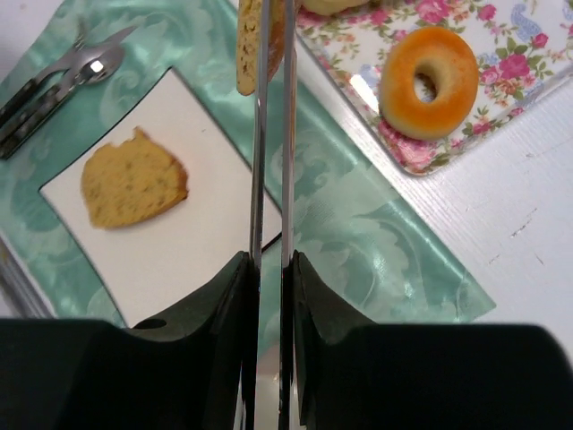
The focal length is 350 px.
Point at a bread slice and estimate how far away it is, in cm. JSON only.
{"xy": [134, 181], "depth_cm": 36.6}
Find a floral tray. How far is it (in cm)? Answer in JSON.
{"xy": [520, 39], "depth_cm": 32.0}
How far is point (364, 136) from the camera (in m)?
0.35
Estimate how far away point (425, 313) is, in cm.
33.7
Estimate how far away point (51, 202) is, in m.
0.40
